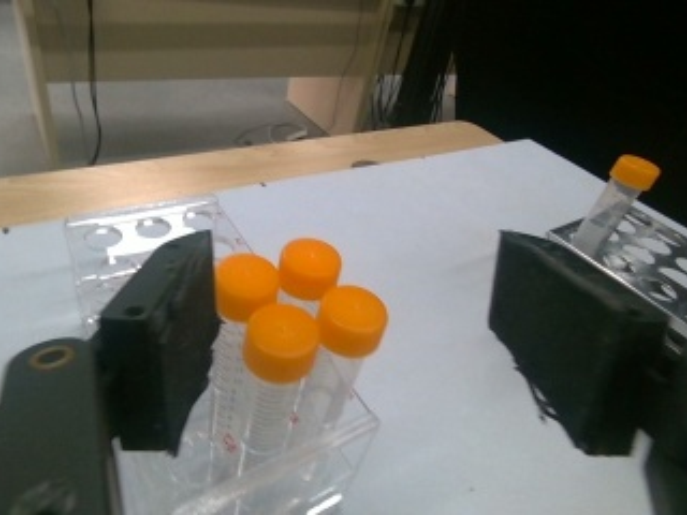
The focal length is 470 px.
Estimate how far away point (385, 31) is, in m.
1.69
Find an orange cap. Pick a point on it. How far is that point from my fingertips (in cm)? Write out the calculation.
Where the fingertips would meet: at (346, 288), depth ≈ 11.4 cm
Orange cap: at (282, 333), depth ≈ 12.7 cm
Ahead = object depth - fingertip depth = 12.7 - 11.4 = 1.3 cm
Right of the fingertips ≈ -1.6 cm
Down from the fingertips ≈ 1.3 cm
Straight-line distance = √(ahead² + right² + down²) = √(1.3² + (-1.6)² + 1.3²) = 2.4 cm
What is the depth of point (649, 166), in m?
0.25
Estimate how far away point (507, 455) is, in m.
0.25
